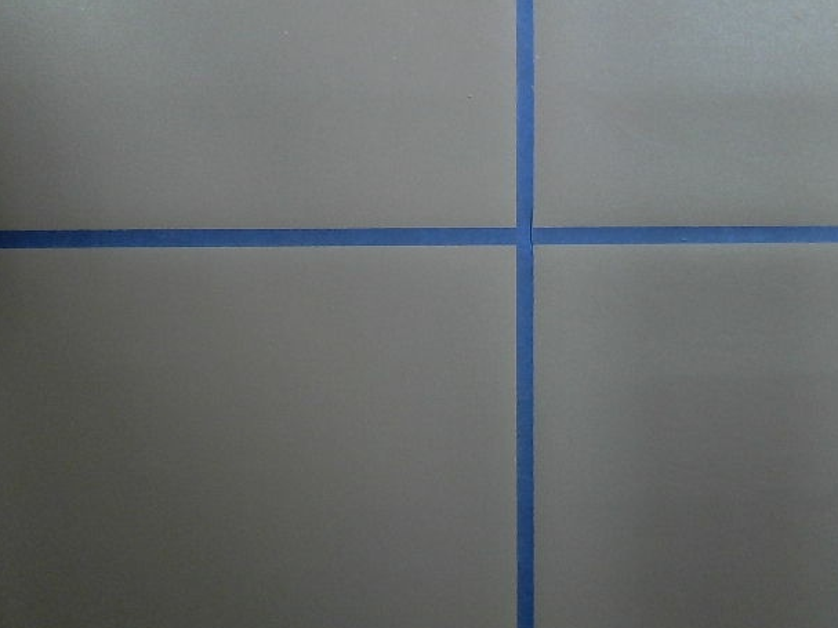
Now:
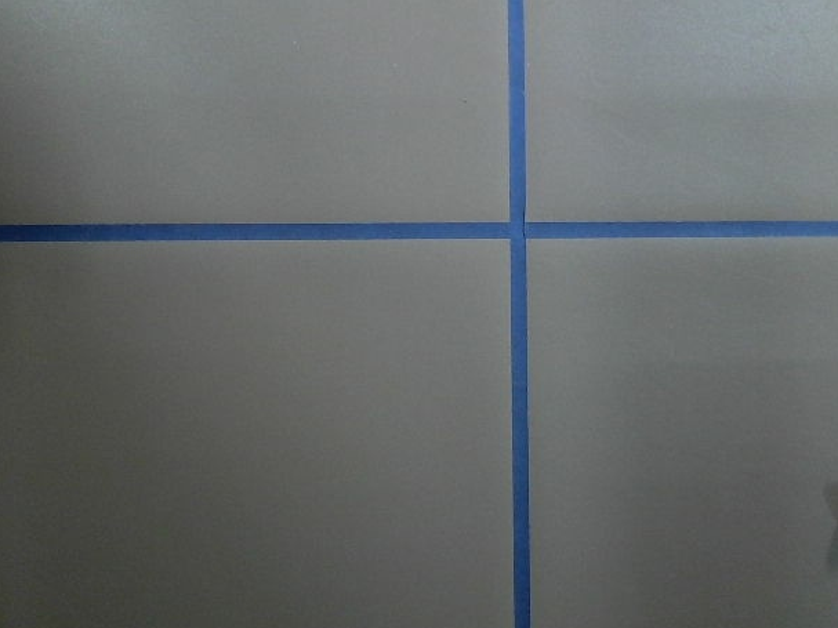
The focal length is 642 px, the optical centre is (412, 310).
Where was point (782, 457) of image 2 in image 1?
[798, 473]
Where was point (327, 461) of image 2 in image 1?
[324, 477]
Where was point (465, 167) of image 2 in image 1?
[469, 169]
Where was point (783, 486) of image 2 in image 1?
[798, 503]
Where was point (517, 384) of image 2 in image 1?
[522, 397]
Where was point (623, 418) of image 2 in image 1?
[633, 433]
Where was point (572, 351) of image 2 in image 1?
[580, 363]
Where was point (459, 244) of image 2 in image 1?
[462, 251]
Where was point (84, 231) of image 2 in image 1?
[68, 237]
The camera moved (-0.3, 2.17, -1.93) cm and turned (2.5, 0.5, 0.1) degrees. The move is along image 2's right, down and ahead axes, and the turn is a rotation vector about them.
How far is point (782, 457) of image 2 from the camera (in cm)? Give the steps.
Same point in image 1: (798, 473)
Lens distortion: small
Without the rotation = (798, 473) rotated by (-2.5, -0.5, -0.1) degrees = (795, 502)
Parallax in y = 502 - 457 = 45 px
Pixels from centre = 502 - 310 = 192 px
Depth = (focal length * move down - pixels from centre * move ahead) / parallax = (642 * 2.17 - 192 * (-1.93)) / 45 = (1393.14 - (-370.56)) / 45 = 1763.7 / 45 = 39.2 cm
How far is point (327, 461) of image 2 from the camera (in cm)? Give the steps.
Same point in image 1: (324, 477)
Lens distortion: small
Without the rotation = (324, 477) rotated by (-2.5, -0.5, -0.1) degrees = (317, 508)
Parallax in y = 508 - 461 = 47 px
Pixels from centre = 508 - 310 = 198 px
Depth = (focal length * move down - pixels from centre * move ahead) / parallax = (642 * 2.17 - 198 * (-1.93)) / 47 = (1393.14 - (-382.14)) / 47 = 1775.28 / 47 = 37.8 cm
